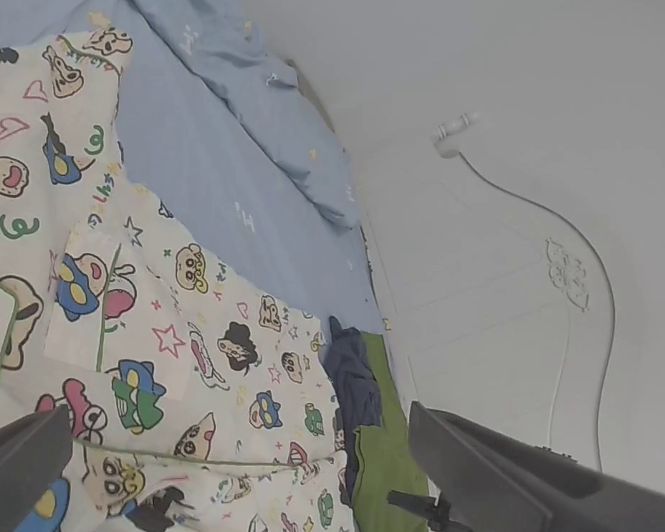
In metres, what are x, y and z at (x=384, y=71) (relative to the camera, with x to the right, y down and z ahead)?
(0.284, -0.929, 1.689)

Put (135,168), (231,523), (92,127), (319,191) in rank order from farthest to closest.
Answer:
(319,191) > (135,168) > (231,523) > (92,127)

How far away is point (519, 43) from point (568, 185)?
2.626 ft

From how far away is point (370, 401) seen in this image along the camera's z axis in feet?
1.867

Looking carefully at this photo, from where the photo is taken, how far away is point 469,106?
4.649 ft

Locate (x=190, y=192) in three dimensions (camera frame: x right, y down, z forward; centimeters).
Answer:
(-15.2, -7.9, 37.6)

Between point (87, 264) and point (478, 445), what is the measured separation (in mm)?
236

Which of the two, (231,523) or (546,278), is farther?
(546,278)

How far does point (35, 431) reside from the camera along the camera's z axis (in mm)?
63

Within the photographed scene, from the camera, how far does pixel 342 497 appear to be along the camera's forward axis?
0.451 metres

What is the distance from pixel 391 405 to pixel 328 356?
0.338m

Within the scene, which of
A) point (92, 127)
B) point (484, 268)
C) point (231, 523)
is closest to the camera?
point (92, 127)

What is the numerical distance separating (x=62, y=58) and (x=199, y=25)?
0.330m

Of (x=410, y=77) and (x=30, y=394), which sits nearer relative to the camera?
(x=30, y=394)

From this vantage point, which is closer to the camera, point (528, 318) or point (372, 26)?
point (528, 318)

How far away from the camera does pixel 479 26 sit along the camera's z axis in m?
1.565

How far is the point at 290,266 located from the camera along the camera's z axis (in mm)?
576

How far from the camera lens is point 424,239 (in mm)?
1239

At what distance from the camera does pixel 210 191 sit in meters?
0.420

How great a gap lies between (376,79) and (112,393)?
1855mm

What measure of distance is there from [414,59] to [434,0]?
0.302m

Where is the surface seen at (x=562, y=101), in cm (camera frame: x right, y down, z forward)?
(88.3, -57.5, 124.0)

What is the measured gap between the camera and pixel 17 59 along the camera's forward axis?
17.9cm
